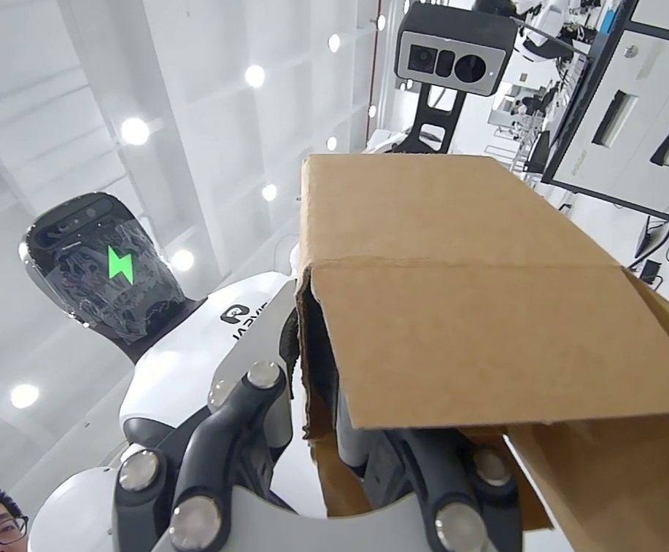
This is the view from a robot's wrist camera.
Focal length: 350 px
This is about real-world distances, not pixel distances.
How far from pixel (277, 65) is pixel (84, 385)?
Answer:
14.4 feet
Determine the distance from pixel (279, 216) to pixel (16, 50).
Answer:
11.1 feet
Length of the straight line joining pixel (143, 365) and pixel (632, 127)?
Answer:
3.4 feet
3 feet: is pixel (143, 365) farther than that from the camera?
Answer:
No
the depth at pixel (277, 65)?
Answer:
14.7 feet
